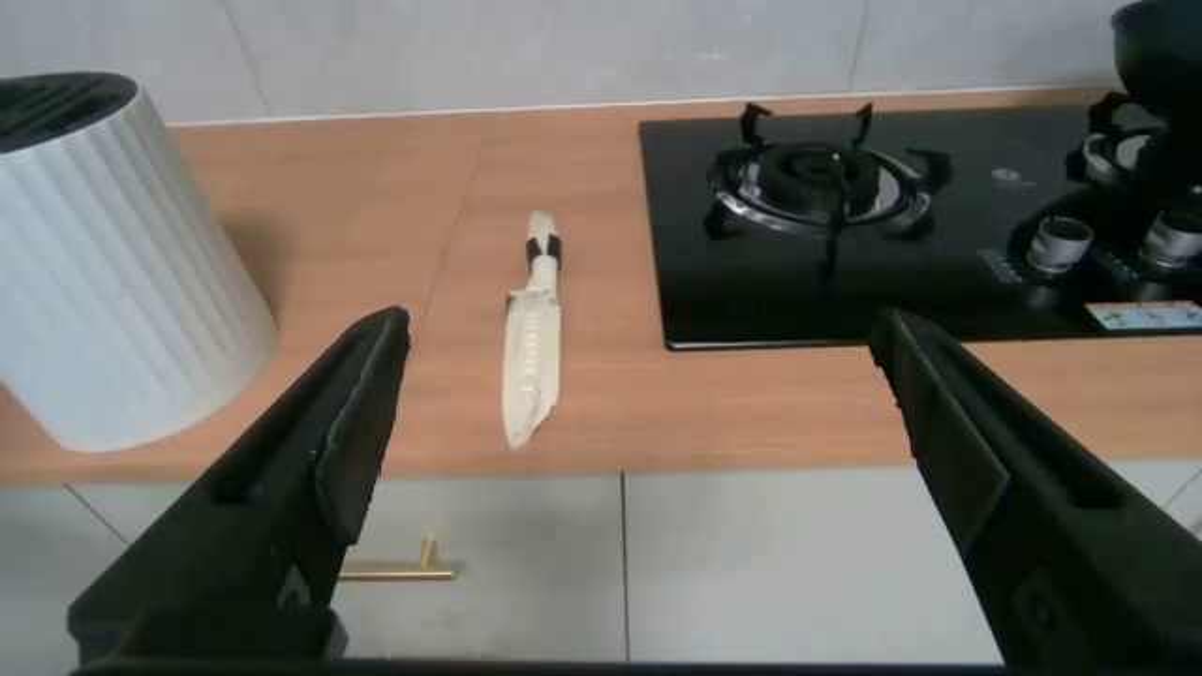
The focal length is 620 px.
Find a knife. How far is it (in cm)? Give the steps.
Position in the image: (532, 307)
Edges: (506, 329), (558, 331)
Span in pixels = √((558 - 506)² + (331 - 329)²) = 52 px
Actual span ≈ 3.9 cm
Distance = focal length · actual span / span in pixels = 620 · 3.9 / 52 = 46.5 cm
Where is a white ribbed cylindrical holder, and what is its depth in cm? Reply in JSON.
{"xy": [136, 318], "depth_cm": 37.6}
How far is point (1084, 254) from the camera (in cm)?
52.8
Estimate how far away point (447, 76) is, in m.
0.823
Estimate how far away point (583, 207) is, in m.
0.594
